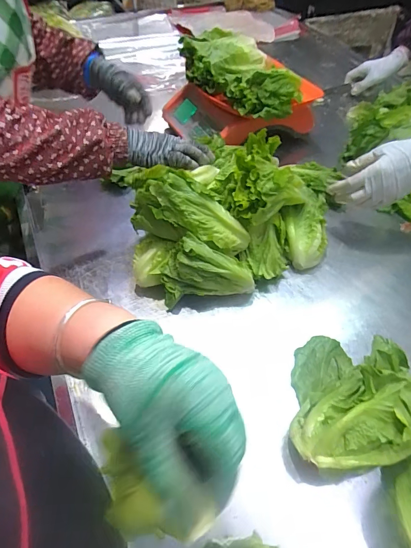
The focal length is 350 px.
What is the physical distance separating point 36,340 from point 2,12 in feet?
1.698

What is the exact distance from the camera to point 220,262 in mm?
521

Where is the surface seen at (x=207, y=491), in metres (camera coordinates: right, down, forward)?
(0.001, 0.119, 0.190)

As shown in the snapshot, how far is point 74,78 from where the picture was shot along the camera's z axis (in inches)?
28.91

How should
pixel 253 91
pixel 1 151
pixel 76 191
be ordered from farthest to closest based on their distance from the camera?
pixel 76 191, pixel 253 91, pixel 1 151

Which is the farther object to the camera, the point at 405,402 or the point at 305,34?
the point at 305,34

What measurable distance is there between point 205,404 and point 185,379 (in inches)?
0.70

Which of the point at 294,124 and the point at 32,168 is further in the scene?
the point at 294,124

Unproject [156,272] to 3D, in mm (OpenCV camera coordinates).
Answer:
(-75, -2, 534)

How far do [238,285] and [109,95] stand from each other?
529 mm

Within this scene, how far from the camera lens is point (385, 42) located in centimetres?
197.3

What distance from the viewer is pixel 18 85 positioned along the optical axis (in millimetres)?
573

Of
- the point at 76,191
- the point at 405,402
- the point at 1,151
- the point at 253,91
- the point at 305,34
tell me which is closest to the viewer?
the point at 405,402

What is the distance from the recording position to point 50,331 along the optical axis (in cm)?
25.9

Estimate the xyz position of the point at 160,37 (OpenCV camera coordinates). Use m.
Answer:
(-0.141, -0.739, 1.085)

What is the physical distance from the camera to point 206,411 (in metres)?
0.190

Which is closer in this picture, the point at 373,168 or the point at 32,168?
the point at 32,168

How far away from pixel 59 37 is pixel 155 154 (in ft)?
1.237

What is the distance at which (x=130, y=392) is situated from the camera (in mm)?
201

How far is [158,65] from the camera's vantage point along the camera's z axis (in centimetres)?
105.5

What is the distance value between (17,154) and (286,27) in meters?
1.258

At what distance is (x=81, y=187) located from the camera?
2.455 feet

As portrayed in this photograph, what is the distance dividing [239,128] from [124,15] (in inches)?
36.07
